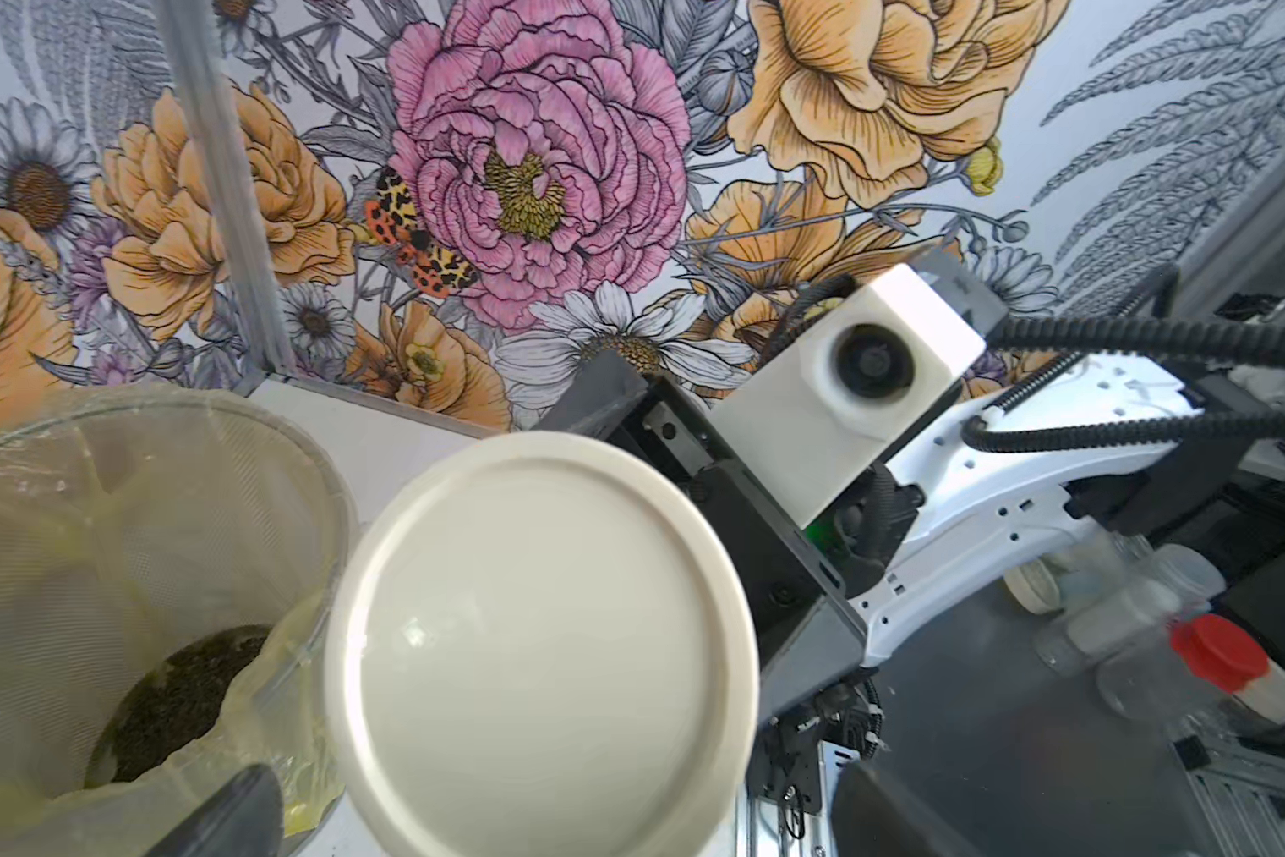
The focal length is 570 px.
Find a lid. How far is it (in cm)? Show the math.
Pixel: (540, 652)
Edges: (328, 697), (757, 658)
Apparent size = √((757 − 328)² + (697 − 658)²) = 431 px
Real size ≈ 7.2 cm
Distance = focal length × real size / apparent size = 570 × 7.2 / 431 = 9.5 cm
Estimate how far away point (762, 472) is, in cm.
19.6
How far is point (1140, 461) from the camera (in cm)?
35.6
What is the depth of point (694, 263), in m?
0.654
